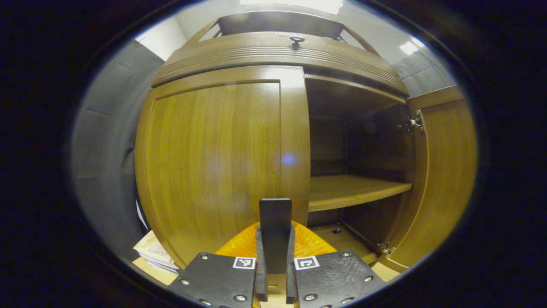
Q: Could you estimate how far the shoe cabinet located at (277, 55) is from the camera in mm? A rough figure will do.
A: 172
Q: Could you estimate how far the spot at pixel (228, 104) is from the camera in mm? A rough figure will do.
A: 163
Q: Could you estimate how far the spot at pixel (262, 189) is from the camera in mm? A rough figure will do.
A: 166
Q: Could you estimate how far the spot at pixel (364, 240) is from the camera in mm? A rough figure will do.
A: 314
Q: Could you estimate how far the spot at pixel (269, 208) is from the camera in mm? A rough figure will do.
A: 111
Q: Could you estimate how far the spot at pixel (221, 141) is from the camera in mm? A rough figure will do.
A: 163
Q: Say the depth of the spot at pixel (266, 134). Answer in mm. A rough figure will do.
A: 167
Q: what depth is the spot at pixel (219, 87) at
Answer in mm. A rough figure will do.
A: 161
